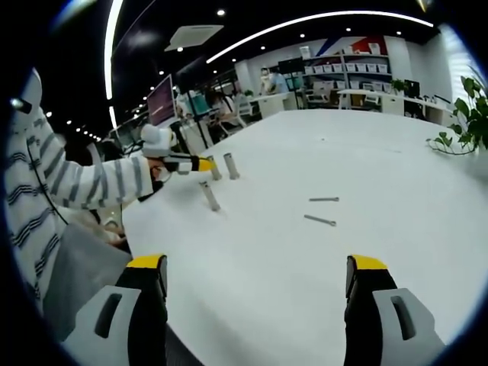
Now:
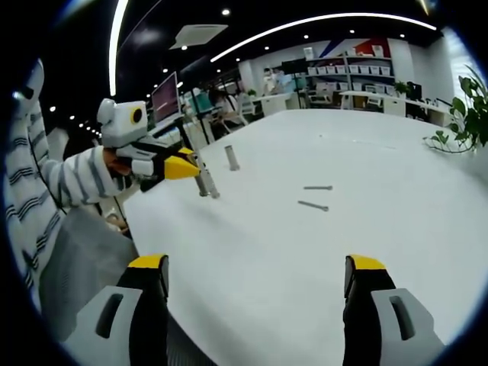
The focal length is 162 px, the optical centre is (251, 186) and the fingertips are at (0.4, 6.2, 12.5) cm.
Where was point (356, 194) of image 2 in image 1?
[363, 204]
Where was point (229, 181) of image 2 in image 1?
[230, 191]
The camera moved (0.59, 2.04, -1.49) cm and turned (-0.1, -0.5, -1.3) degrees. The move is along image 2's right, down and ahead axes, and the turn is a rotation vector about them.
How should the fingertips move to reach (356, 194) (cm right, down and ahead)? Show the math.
Same point in image 1: (363, 204)
Lens distortion: too large to triangulate
Depth ≈ 23.7 cm
Right of the camera ≈ 18.0 cm
Down from the camera ≈ 1.3 cm
Offset = (right, down, depth) - fingertips = (18.0, 1.3, 23.7) - (0.4, 6.2, 12.5) = (17.6, -4.9, 11.2) cm
Would the fingertips close on that exact spot? no
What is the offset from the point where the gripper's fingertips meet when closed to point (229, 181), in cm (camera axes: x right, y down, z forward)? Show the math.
Same point in image 1: (230, 191)
Lens distortion: small
Without the rotation = (230, 191) rotated by (0.1, 0.5, 1.3) degrees = (231, 190)
Disparity in y = 190 - 181 = 9 px, too small to triangulate
Depth ≈ 37.8 cm
Right of the camera ≈ -5.2 cm
Down from the camera ≈ -1.0 cm
Offset = (right, down, depth) - fingertips = (-5.2, -1.0, 37.8) - (0.4, 6.2, 12.5) = (-5.6, -7.2, 25.3) cm
Would the fingertips close on that exact spot? no
